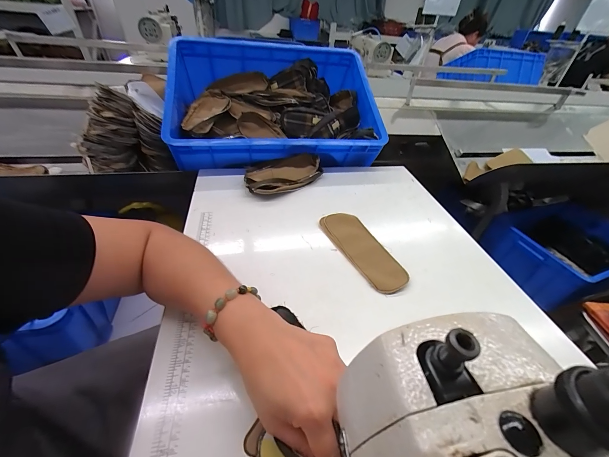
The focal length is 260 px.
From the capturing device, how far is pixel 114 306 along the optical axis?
0.661 m

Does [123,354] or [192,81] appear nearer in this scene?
[123,354]

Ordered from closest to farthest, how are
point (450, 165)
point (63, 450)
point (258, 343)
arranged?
point (258, 343) → point (63, 450) → point (450, 165)

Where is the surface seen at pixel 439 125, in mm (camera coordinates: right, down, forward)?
(521, -399, 997)

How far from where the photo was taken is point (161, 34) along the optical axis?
1.370 meters

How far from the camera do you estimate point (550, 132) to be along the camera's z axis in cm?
113.9

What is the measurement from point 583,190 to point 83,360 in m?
2.154

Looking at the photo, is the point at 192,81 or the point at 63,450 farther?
the point at 192,81

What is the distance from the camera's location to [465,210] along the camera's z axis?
119.1 cm

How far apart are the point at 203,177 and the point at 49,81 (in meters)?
0.600

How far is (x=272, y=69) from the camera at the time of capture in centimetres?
76.0

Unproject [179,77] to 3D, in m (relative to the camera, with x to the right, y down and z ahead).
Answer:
(-0.344, -0.417, 0.713)

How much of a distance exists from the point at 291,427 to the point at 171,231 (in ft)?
0.886

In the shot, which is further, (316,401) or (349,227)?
(349,227)

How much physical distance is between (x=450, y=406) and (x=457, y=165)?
3.308 feet

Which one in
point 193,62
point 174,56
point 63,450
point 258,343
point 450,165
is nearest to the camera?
point 258,343

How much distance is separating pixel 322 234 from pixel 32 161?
78.0cm

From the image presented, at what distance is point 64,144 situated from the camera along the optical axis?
70.9 cm

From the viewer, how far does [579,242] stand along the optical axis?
107.2 centimetres

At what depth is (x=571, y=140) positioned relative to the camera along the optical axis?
111.2 cm

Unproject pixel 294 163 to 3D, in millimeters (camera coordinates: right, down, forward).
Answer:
(-24, -156, 621)

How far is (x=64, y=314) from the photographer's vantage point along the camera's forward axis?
19.34 inches

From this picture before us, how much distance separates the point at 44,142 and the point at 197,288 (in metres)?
0.800
